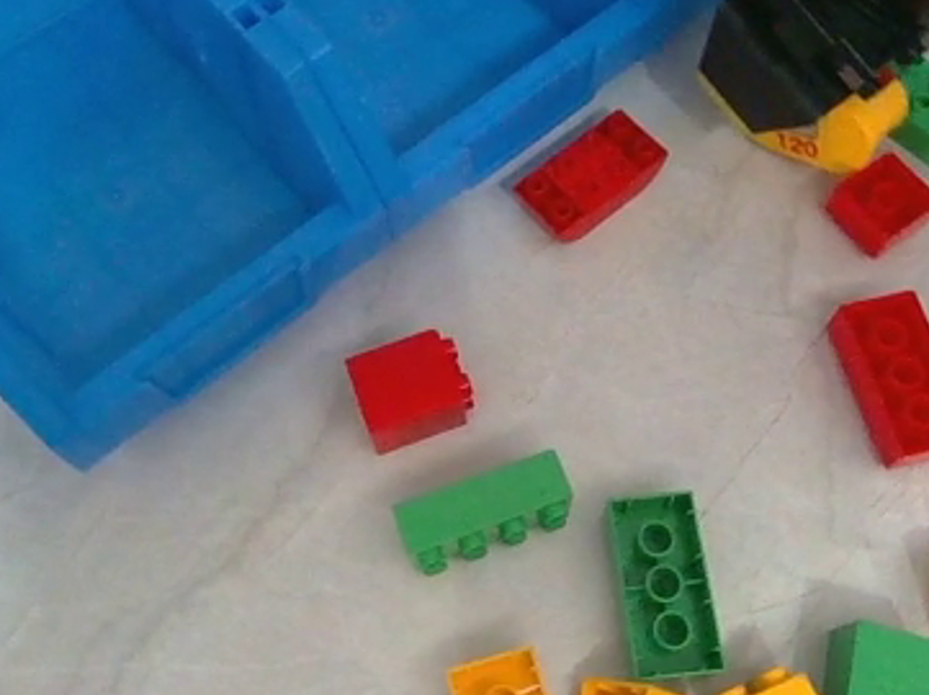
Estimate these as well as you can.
Query: is the long green brick at (667, 601) too far away for the fingertips if they can only reach 15cm?
Result: yep
Query: From the camera's view, to reach the green lego at (883, 673), which way must the long green brick at (667, 601) travel horizontally?
Result: right
